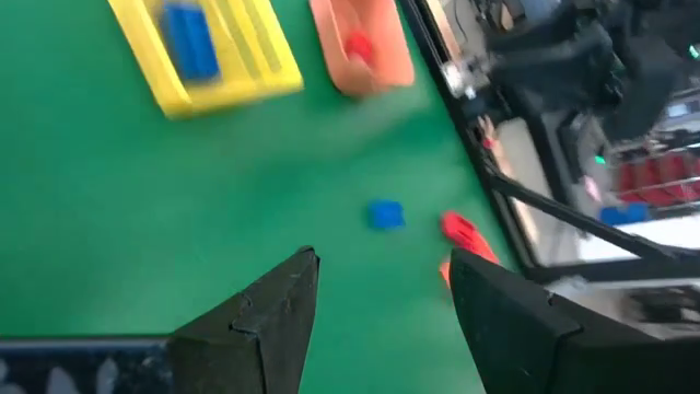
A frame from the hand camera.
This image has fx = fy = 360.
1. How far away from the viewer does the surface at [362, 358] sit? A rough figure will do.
365 millimeters
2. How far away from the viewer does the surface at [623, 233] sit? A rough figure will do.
630 millimeters
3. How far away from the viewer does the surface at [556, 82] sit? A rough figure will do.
287 millimeters
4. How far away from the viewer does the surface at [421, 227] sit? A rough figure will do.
490 millimeters
